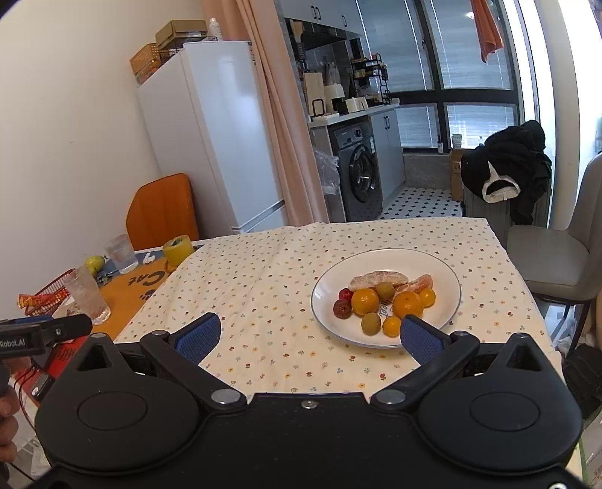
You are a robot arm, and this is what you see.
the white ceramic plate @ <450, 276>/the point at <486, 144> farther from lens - the point at <486, 144>
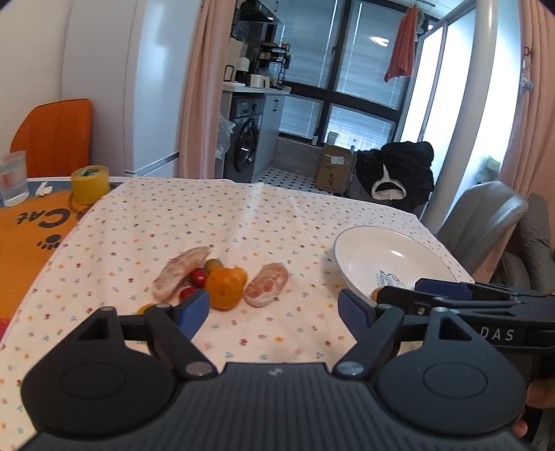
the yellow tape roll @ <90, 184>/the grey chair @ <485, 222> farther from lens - the grey chair
